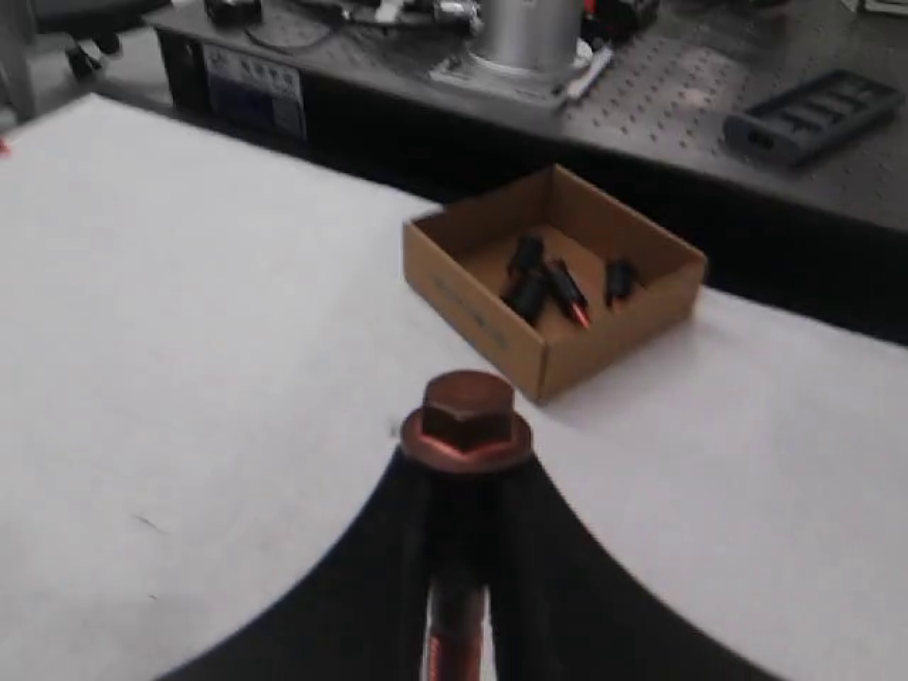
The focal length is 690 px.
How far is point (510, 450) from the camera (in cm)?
10.5
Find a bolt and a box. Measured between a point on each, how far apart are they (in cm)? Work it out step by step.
Bolt: pixel (468, 405), depth ≈ 10.4 cm
Box: pixel (582, 233), depth ≈ 53.8 cm
Difference across the image ≈ 11.8 cm
Depth difference = 53.8 − 10.4 = 43.4 cm
Distance = √(difference across the image² + depth difference²) = √(11.8² + 43.4²) = 45.0 cm
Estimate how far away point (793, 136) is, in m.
0.54
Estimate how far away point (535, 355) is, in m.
0.40
